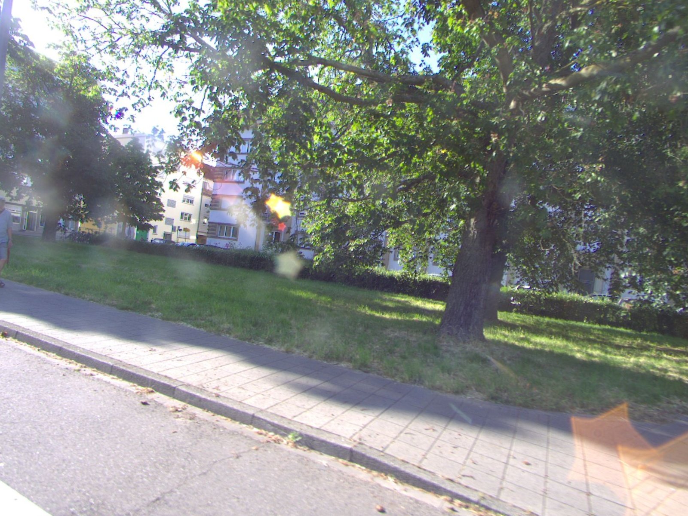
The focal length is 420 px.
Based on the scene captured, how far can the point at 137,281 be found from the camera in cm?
1204

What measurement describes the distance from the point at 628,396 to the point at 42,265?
48.3 feet

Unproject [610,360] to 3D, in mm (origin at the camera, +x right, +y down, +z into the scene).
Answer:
(5486, 2032, 8770)

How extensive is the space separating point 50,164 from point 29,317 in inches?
977

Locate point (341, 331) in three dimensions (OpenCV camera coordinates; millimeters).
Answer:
(-46, 1363, 8086)

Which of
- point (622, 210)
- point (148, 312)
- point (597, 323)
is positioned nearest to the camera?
point (148, 312)

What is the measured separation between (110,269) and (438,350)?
41.7 feet

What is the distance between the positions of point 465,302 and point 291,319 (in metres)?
3.59

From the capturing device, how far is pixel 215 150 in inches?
311

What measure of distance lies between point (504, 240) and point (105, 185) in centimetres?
2245

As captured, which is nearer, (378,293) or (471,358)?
(471,358)

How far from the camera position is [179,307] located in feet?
27.9

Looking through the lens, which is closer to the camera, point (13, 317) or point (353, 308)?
point (13, 317)

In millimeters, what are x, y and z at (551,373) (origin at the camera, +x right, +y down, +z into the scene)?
(3375, 1809, 6899)

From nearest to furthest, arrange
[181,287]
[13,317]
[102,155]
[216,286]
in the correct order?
[13,317] → [181,287] → [216,286] → [102,155]

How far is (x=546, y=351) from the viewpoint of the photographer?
28.3ft

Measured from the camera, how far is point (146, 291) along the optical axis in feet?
32.3

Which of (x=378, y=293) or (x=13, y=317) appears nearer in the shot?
(x=13, y=317)

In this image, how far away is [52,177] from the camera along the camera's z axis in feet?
83.0

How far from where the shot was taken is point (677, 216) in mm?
9529

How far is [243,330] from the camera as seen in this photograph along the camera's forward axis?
715 cm

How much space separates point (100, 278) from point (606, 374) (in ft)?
39.3

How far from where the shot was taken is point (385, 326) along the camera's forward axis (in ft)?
31.5
